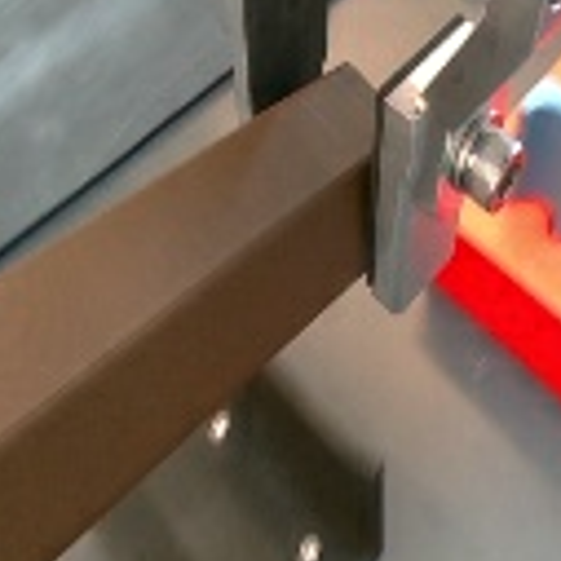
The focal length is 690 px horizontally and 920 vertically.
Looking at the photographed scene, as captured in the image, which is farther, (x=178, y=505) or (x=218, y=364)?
(x=178, y=505)

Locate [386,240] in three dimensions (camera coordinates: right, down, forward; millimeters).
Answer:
(20, -5, 127)

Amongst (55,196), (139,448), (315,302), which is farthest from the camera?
(55,196)

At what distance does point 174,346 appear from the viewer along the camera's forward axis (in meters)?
0.103

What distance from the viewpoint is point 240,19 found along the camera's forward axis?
0.442 ft

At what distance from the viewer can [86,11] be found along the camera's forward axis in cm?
49.8

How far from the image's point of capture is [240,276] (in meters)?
0.108

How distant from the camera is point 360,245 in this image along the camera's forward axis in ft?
0.434

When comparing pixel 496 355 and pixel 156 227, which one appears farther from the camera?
pixel 496 355

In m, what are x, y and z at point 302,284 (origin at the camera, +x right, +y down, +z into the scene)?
(0.004, 0.001, 0.122)

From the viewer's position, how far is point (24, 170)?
1.574 ft

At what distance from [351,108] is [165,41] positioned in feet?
1.357

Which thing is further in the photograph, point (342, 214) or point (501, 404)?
point (501, 404)

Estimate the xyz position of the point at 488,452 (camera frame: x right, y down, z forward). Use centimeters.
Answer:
(11.4, 7.1, 36.9)

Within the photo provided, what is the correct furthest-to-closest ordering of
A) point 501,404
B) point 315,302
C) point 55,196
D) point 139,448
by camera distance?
point 55,196, point 501,404, point 315,302, point 139,448

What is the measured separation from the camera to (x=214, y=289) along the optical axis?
105mm

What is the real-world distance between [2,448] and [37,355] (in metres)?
0.010

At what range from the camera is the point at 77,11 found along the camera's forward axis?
0.496 m

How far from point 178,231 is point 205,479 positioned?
28.2cm

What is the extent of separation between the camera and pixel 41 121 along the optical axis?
0.485 meters

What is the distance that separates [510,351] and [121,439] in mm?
333

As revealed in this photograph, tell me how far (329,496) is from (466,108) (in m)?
0.264
